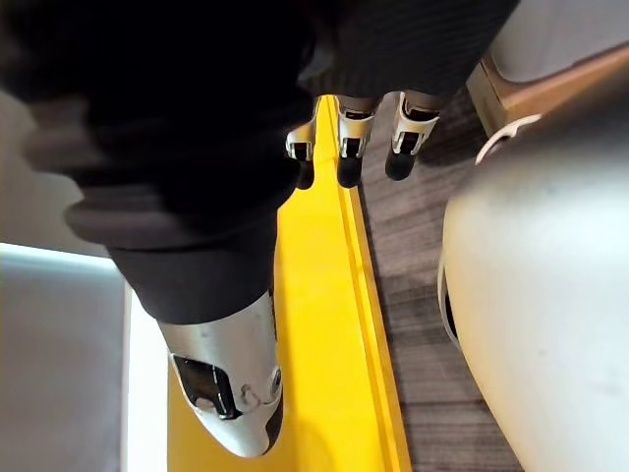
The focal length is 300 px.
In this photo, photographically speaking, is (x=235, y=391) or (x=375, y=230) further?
(x=375, y=230)

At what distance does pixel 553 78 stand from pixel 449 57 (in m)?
0.486

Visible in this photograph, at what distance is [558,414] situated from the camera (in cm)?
7.7

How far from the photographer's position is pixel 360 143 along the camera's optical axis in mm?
170

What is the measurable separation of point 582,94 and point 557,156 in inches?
1.11

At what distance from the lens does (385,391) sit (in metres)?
0.414

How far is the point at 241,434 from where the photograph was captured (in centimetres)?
7.4

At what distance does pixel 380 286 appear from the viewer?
2.095ft

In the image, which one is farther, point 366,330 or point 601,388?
point 366,330

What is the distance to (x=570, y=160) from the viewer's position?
7.4 centimetres

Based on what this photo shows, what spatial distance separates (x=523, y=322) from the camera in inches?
3.23

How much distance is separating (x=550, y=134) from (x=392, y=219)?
0.594 meters

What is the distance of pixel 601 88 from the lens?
0.267 ft

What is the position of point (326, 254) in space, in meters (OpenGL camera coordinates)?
(0.031, -0.012, -0.490)

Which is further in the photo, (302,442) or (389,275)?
(389,275)

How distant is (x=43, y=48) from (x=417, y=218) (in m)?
0.657

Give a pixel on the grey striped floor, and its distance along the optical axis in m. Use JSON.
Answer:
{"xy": [412, 295], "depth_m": 0.606}

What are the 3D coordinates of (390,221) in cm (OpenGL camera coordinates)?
(18.3, 5.6, -66.4)
